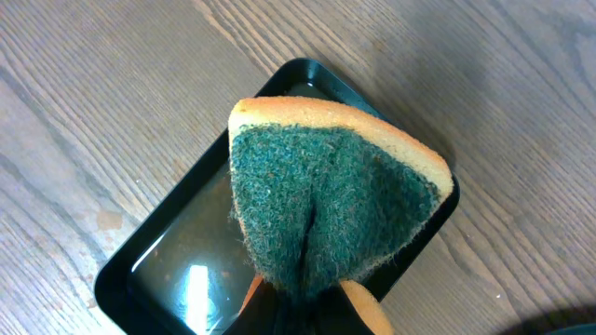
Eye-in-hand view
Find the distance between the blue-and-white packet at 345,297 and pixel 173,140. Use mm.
not in this picture
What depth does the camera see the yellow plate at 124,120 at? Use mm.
no yellow plate in view
Which is closer to where the photo was taken from, the rectangular tray at 169,271 or pixel 392,155?
pixel 392,155
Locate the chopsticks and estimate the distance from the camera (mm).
not visible
Locate the green-faced sponge and estimate the distance from the camera (mm).
326,196, 75 mm
Compute the depth difference, pixel 237,261 minus pixel 287,157. Use mm.
211
